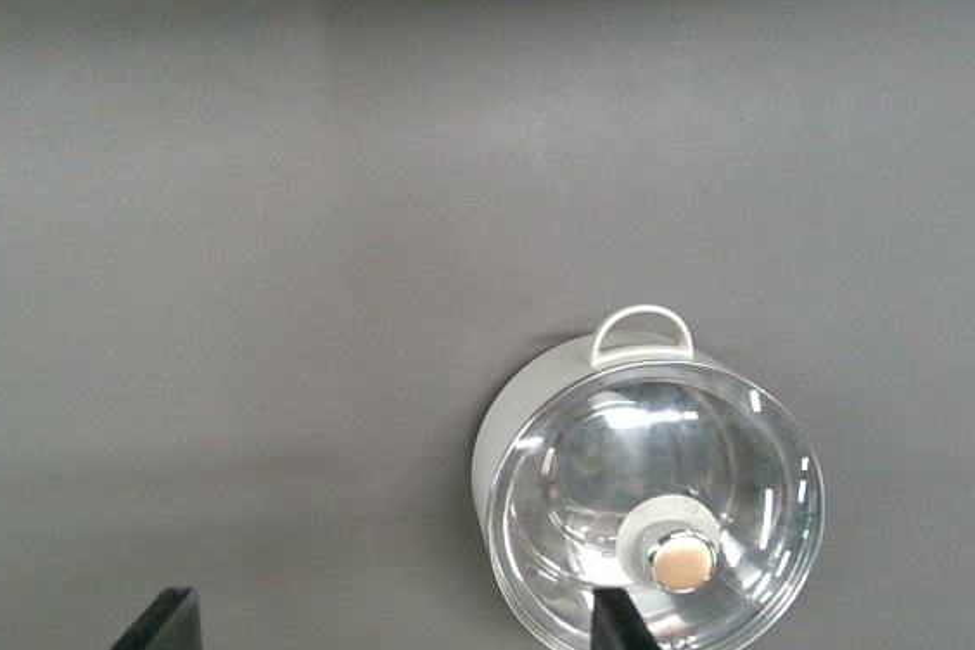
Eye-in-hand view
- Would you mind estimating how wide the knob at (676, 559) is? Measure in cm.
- Roughly 4.2 cm.
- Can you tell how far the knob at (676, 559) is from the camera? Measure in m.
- I'd estimate 0.419 m.
